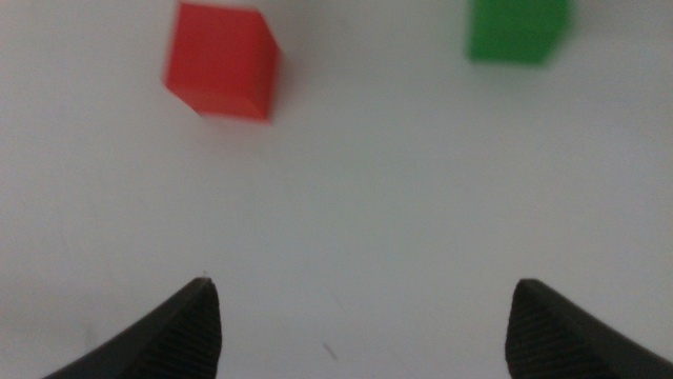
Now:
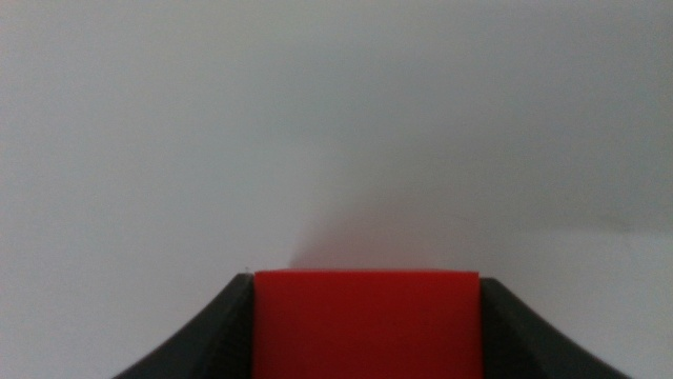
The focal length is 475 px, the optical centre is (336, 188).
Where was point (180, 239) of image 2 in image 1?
[158, 22]
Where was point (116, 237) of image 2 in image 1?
[130, 21]
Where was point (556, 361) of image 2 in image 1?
on the gripper
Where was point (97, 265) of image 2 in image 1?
[121, 33]
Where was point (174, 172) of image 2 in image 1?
out of view
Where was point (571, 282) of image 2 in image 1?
[334, 50]
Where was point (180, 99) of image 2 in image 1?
out of view
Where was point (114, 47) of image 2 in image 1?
out of view
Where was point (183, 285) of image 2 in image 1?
[158, 42]
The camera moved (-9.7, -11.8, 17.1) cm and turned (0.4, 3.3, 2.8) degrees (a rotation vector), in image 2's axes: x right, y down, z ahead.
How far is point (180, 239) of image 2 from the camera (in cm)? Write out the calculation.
Same point in image 1: (158, 22)
Lens distortion: small
Corrected for the turn = (158, 22) rotated by (-0.4, -3.3, -2.8) degrees = (118, 31)
Disparity in y = 31 - 239 = -208 px
Pixels from centre = 31 - 188 = -157 px
Depth = (focal length · move down - pixels from centre · move ahead) / disparity = (475 · (-11.8) - (-157) · 17.1) / (-208) = (-5605 - (-2684.7)) / (-208) = -2920.3 / (-208) = 14.0 cm
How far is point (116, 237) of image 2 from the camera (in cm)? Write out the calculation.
Same point in image 1: (130, 21)
Lens distortion: small
Corrected for the turn = (130, 21) rotated by (-0.4, -3.3, -2.8) degrees = (89, 31)
Disparity in y = 31 - 237 = -206 px
Pixels from centre = 31 - 188 = -157 px
Depth = (focal length · move down - pixels from centre · move ahead) / disparity = (475 · (-11.8) - (-157) · 17.1) / (-206) = (-5605 - (-2684.7)) / (-206) = -2920.3 / (-206) = 14.2 cm
